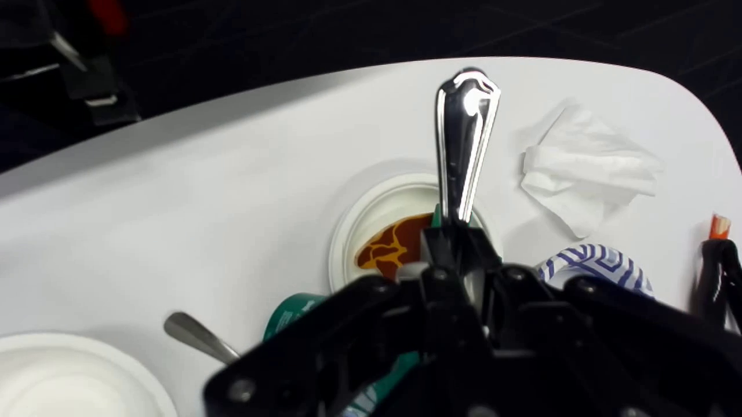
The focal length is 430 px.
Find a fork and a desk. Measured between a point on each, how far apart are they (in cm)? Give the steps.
Fork: at (468, 136), depth ≈ 15.7 cm
Desk: at (231, 191), depth ≈ 33.0 cm
Offset in the image plane ≈ 14.6 cm
Depth offset = 33.0 - 15.7 = 17.3 cm
Distance = √(offset in the image plane² + depth offset²) = √(14.6² + 17.3²) = 22.6 cm
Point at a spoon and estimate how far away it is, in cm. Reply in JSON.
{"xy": [200, 337], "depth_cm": 31.6}
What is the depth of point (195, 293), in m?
0.319
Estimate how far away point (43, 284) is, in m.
0.293
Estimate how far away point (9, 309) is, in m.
0.287
